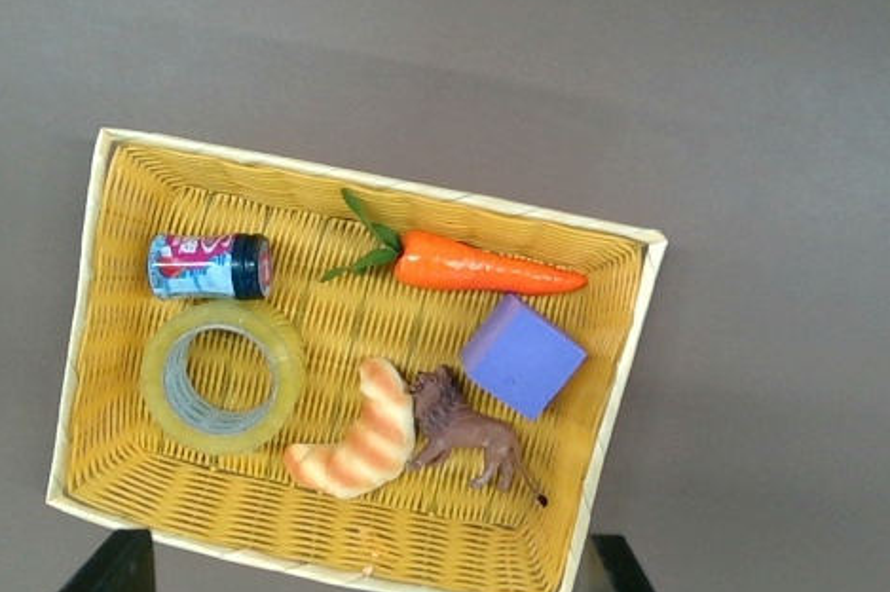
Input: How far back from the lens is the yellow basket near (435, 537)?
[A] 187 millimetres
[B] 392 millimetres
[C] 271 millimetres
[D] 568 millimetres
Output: D
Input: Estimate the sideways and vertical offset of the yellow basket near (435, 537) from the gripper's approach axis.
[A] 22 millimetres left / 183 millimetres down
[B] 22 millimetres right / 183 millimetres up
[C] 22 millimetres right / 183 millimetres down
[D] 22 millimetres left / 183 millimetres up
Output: C
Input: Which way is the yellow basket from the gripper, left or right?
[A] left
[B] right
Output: B
